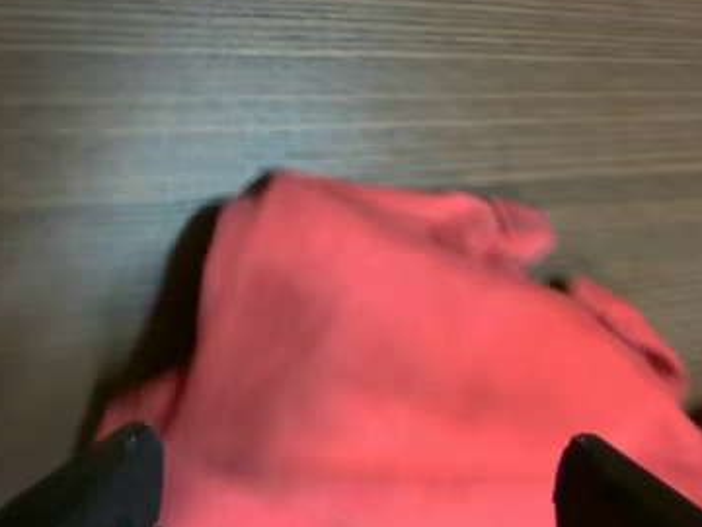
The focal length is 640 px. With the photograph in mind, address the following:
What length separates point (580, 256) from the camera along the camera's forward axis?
0.808 ft

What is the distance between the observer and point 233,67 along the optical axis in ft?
0.627

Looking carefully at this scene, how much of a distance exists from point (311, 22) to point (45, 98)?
3.23 inches

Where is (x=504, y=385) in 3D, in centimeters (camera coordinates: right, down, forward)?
(5.0, 3.9, 20.6)

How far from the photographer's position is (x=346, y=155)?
207 mm

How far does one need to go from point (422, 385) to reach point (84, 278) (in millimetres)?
104

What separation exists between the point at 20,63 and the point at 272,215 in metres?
0.079

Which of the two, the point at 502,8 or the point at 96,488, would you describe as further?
the point at 502,8

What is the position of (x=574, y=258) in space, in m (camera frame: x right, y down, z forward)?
(0.087, -0.002, 0.245)

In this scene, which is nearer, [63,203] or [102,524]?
[102,524]

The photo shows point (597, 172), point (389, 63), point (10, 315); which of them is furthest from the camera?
point (597, 172)

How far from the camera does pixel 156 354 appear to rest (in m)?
0.189

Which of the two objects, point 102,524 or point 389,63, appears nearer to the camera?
point 102,524

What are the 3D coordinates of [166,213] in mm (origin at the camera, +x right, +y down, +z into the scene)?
(-54, -15, 187)

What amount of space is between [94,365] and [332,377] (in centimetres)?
6.8

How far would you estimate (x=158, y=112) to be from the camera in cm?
18.4

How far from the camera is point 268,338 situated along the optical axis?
0.597 feet

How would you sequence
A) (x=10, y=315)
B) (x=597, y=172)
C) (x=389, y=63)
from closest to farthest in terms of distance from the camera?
(x=10, y=315)
(x=389, y=63)
(x=597, y=172)

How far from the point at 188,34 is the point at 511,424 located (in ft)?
0.518

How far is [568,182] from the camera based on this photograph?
0.792 ft

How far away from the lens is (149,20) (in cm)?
18.1

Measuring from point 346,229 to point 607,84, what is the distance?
0.132 meters

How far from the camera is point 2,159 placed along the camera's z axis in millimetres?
170
